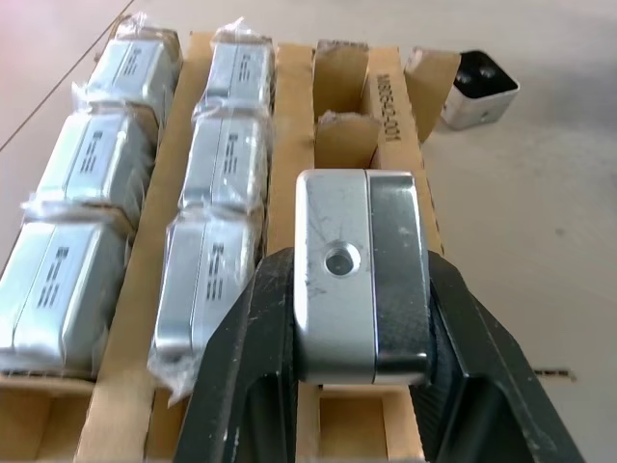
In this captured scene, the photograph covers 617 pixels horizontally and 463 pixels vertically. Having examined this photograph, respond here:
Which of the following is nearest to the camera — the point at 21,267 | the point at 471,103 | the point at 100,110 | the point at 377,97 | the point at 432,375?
the point at 432,375

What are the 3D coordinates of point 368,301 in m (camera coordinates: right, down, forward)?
(0.011, 0.012, 0.067)

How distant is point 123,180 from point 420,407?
0.12 metres

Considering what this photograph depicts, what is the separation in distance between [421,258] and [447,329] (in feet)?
0.05

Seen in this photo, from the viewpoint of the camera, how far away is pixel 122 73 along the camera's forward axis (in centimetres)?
15.3

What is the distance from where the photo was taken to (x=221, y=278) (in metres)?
0.11

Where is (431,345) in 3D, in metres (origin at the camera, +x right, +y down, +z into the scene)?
(0.021, 0.020, 0.066)

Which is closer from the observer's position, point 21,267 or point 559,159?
point 21,267

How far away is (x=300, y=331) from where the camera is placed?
0.218 ft

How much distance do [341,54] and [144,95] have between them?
9.1 cm

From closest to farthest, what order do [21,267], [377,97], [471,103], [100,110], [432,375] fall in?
[432,375] → [21,267] → [100,110] → [377,97] → [471,103]

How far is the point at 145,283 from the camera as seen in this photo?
0.12m

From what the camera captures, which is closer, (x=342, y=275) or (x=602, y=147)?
(x=342, y=275)

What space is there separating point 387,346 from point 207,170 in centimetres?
8.9

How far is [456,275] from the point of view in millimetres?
77

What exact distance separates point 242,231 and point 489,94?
0.18 meters

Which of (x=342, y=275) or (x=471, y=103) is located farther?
(x=471, y=103)

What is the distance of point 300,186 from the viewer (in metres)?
0.08

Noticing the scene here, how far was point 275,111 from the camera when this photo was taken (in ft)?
0.54

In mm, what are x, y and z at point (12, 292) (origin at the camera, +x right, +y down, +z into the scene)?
(-82, 17, 104)

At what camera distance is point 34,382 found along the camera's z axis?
3.93 inches

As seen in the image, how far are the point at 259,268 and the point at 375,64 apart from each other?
14.7cm

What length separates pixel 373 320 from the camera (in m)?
0.07
